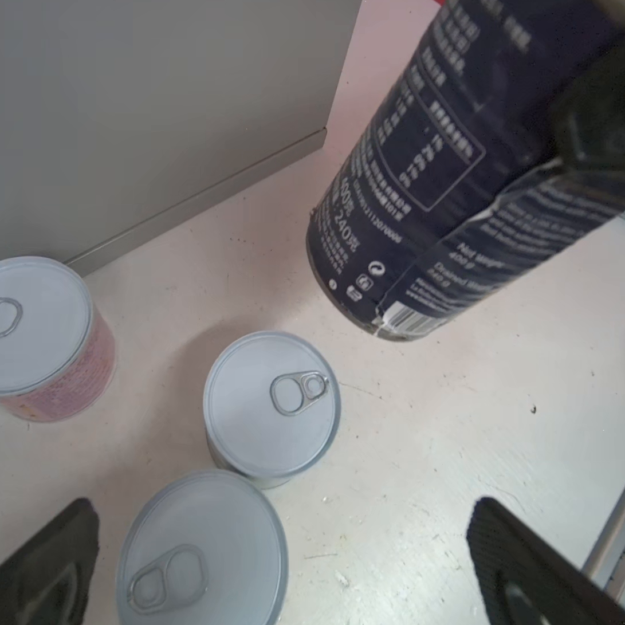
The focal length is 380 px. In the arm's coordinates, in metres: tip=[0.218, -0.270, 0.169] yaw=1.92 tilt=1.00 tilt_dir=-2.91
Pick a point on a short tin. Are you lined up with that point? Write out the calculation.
Short tin: at (203, 560)
Where the gripper would land if lowered vertically: (243, 534)
Error right in the picture ≈ -0.017 m
Error up in the picture ≈ -0.010 m
Picture right, in the arm's axes = (cos(yaw), sin(yaw)) = (cos(1.92), sin(1.92)) = (-0.342, 0.940)
Picture up, in the arm's axes = (-sin(yaw), cos(yaw)) = (-0.940, -0.342)
Move = error right × picture right + error up × picture up = -0.017 × (-0.342, 0.940) + (-0.010) × (-0.940, -0.342) = (0.015, -0.013) m
Target = tip + move = (0.218, -0.270) + (0.015, -0.013) = (0.233, -0.283) m
Distance to move = √(0.015² + (-0.013)²) = 0.01985 m
Lined up (within 0.02 m)? 0.01985 < 0.02, so yes
